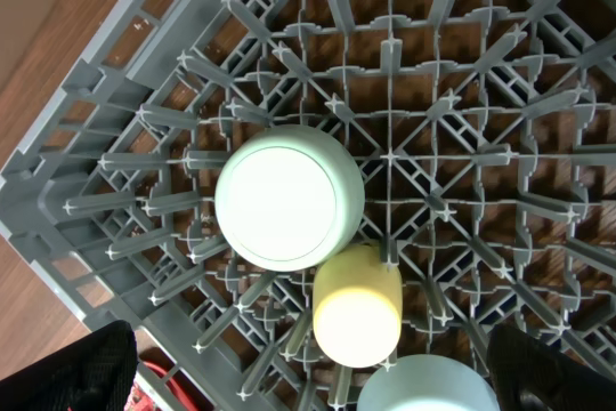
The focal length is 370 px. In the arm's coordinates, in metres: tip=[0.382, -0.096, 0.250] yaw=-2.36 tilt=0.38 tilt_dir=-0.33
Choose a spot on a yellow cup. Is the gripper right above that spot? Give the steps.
Yellow cup: at (356, 287)
Going straight down, the gripper lands at: (356, 228)
Offset right in the picture: about 0.003 m
Offset up in the picture: about -0.033 m
Picture right, in the arm's axes = (cos(yaw), sin(yaw)) = (cos(-2.36), sin(-2.36)) = (-0.710, -0.704)
Picture up, in the arm's axes = (-sin(yaw), cos(yaw)) = (0.704, -0.710)
Move = offset right * picture right + offset up * picture up = 0.003 * (-0.710, -0.704) + (-0.033) * (0.704, -0.710) = (-0.025, 0.021) m
Goal = tip + move = (0.382, -0.096) + (-0.025, 0.021) = (0.357, -0.075) m
Distance to move = sqrt((-0.025)^2 + 0.021^2) = 0.033 m
Lined up (within 0.02 m)? 0.033 >= 0.02, so no
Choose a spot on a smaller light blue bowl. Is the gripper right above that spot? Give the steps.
Smaller light blue bowl: at (430, 383)
Going straight down, the gripper lands at: (356, 228)
Offset right in the picture: about 0.058 m
Offset up in the picture: about -0.117 m
Picture right, in the arm's axes = (cos(yaw), sin(yaw)) = (cos(-2.36), sin(-2.36)) = (-0.710, -0.704)
Picture up, in the arm's axes = (-sin(yaw), cos(yaw)) = (0.704, -0.710)
Move = offset right * picture right + offset up * picture up = 0.058 * (-0.710, -0.704) + (-0.117) * (0.704, -0.710) = (-0.124, 0.042) m
Goal = tip + move = (0.382, -0.096) + (-0.124, 0.042) = (0.258, -0.054) m
Distance to move = sqrt((-0.124)^2 + 0.042^2) = 0.131 m
Lined up (within 0.02 m)? 0.131 >= 0.02, so no
